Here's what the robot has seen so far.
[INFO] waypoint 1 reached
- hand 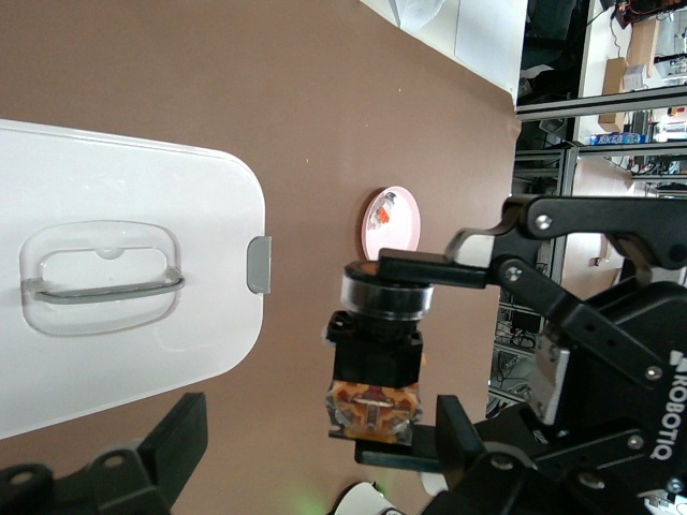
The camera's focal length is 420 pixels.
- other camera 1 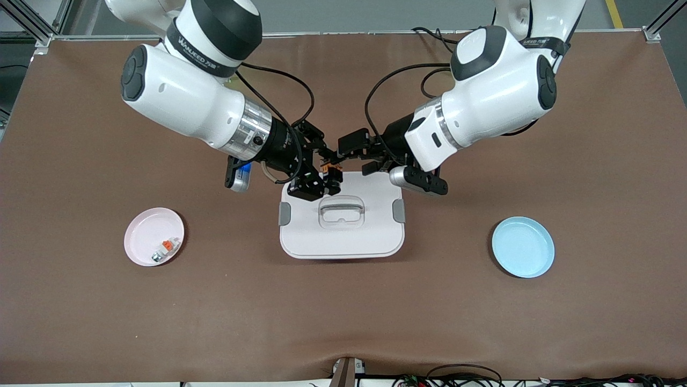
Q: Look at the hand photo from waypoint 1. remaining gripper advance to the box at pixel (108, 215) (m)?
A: 0.187
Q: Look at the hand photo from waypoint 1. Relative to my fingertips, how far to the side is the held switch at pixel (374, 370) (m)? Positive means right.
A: +0.020
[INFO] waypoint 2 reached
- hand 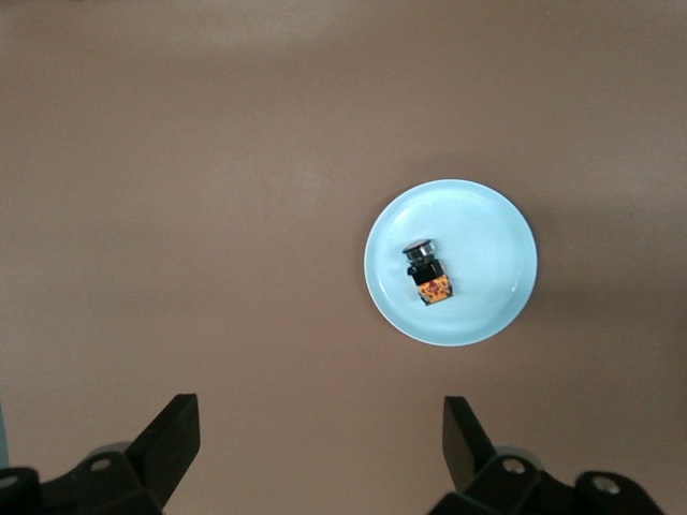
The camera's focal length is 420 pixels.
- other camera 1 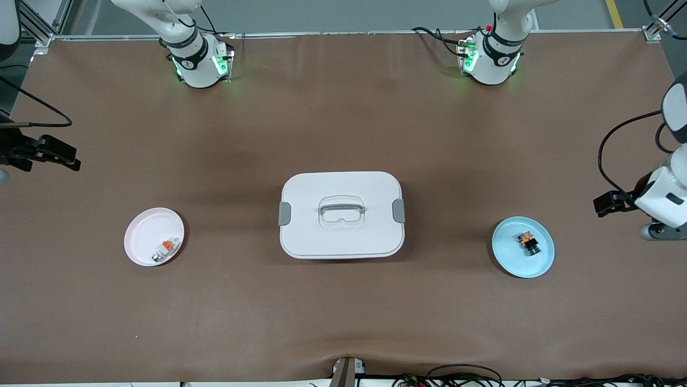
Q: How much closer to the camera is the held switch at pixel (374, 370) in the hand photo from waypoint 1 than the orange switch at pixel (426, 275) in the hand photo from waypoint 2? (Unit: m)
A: 0.313
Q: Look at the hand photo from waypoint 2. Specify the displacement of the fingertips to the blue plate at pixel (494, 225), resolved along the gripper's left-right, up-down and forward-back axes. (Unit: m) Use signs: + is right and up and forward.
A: [+0.171, +0.076, +0.297]
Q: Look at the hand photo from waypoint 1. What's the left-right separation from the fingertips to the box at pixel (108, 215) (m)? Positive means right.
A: -0.189
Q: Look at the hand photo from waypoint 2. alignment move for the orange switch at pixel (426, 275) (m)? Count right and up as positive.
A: [+0.097, +0.022]
